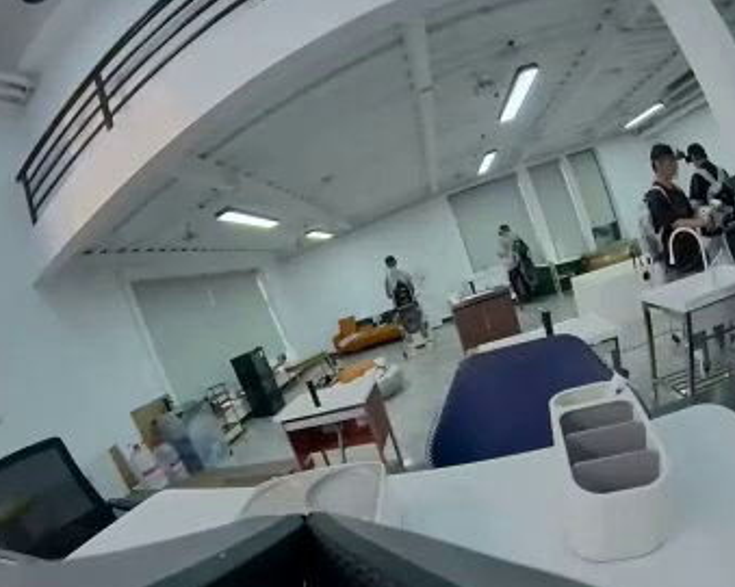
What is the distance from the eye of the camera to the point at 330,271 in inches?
228.48

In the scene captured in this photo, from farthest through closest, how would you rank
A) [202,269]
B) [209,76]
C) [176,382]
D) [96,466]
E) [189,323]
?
1. [202,269]
2. [189,323]
3. [176,382]
4. [96,466]
5. [209,76]

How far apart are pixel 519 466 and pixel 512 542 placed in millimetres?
139

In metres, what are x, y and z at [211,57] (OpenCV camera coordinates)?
(-0.844, -1.437, 1.637)

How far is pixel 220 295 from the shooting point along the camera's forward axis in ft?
16.432

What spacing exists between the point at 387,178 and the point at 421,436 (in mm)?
3545

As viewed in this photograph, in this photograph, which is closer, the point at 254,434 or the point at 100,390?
the point at 100,390

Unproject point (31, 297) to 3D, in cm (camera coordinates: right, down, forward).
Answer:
(-320.8, -11.3, 220.2)

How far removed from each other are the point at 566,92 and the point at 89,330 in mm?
5999

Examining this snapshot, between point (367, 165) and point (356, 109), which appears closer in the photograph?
point (356, 109)

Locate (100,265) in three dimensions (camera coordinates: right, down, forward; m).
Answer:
(-3.063, -0.454, 3.094)

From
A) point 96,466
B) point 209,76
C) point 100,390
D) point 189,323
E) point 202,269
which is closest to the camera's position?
point 209,76

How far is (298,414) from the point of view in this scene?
6.016 feet

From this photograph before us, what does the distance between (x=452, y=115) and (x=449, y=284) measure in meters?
2.774

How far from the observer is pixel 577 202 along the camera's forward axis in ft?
16.592

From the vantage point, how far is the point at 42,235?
2.124 meters

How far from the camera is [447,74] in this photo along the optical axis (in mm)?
2686

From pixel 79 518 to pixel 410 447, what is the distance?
7.396ft

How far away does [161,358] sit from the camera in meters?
3.504

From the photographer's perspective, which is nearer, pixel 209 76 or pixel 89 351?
pixel 209 76

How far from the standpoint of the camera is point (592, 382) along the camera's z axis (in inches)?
23.65

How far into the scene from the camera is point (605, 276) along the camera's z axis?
3557 mm

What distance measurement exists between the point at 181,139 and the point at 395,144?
2527 mm
